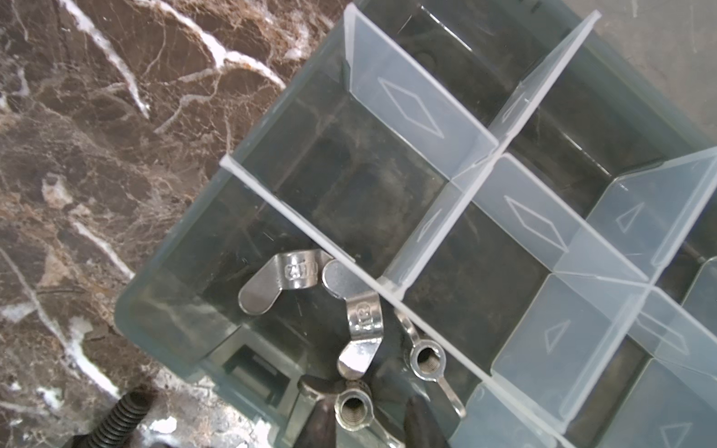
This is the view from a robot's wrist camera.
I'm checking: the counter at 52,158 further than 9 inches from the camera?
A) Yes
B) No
B)

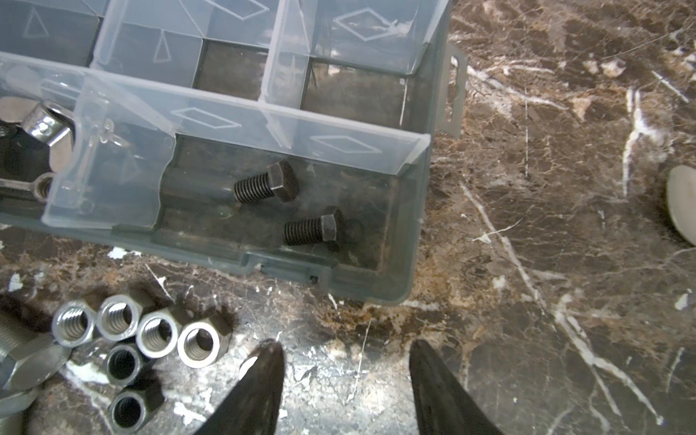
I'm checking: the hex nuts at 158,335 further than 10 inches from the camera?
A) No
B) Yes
A)

